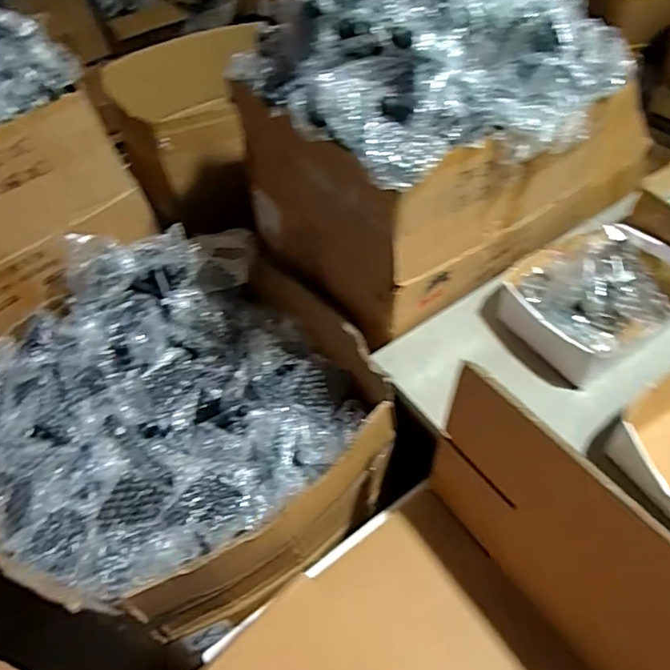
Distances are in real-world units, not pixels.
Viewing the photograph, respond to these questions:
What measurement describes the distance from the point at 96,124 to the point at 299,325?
1.494 feet

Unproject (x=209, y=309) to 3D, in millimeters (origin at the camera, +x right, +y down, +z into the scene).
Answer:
(-202, -45, 888)

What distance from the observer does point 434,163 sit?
0.564 meters

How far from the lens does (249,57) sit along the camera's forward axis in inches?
26.63

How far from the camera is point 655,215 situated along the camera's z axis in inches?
29.14

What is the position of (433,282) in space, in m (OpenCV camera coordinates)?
(0.139, -0.075, 0.732)

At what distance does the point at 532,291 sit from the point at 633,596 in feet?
1.244

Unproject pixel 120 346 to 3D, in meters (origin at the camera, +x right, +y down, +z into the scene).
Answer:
(-0.333, 0.014, 0.871)

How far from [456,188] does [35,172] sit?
2.087 feet

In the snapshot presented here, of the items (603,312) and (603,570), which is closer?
(603,570)

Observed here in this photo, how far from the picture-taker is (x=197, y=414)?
868 mm

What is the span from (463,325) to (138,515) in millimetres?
510

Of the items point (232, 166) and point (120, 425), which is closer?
point (120, 425)

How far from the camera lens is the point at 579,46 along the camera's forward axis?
683 millimetres

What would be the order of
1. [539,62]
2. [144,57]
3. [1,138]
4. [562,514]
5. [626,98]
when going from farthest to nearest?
[144,57] > [626,98] > [1,138] > [562,514] > [539,62]

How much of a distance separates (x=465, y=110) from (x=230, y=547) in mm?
541

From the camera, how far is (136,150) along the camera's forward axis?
987 mm

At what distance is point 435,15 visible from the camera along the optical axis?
21.57 inches

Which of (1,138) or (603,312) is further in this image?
(1,138)

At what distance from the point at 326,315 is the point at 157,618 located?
441 mm

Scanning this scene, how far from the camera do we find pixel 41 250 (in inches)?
34.66

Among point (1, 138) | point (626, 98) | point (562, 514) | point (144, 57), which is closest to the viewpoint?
point (562, 514)

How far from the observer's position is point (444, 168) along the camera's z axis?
59.7cm
